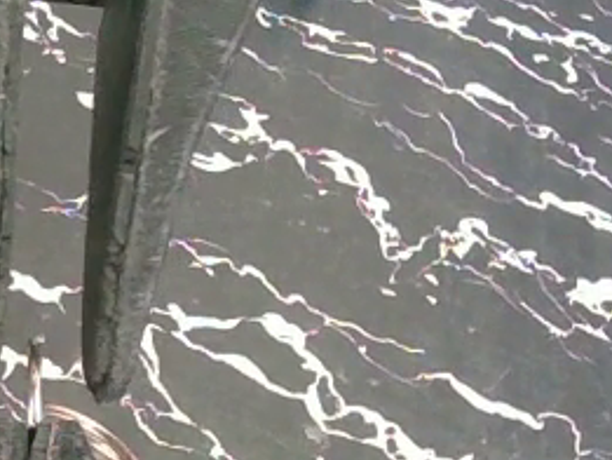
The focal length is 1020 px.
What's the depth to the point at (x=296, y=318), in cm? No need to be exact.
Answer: 44 cm
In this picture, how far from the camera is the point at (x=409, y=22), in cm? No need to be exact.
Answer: 60 cm
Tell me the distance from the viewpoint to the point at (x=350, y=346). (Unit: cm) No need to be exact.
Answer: 45 cm
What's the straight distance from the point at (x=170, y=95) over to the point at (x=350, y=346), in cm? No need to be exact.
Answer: 32 cm
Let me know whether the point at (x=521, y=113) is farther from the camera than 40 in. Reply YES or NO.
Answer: NO
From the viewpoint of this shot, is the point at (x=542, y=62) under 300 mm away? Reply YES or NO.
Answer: NO
